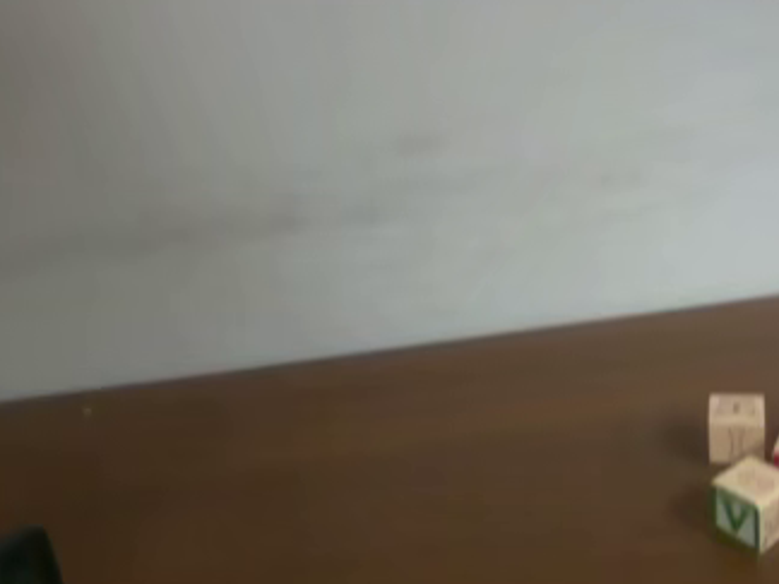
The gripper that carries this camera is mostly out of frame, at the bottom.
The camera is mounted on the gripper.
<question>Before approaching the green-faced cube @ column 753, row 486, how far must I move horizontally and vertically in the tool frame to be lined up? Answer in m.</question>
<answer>right: 0.152 metres, down: 0.188 metres</answer>
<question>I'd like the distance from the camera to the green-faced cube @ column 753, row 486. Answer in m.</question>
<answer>0.388 metres</answer>
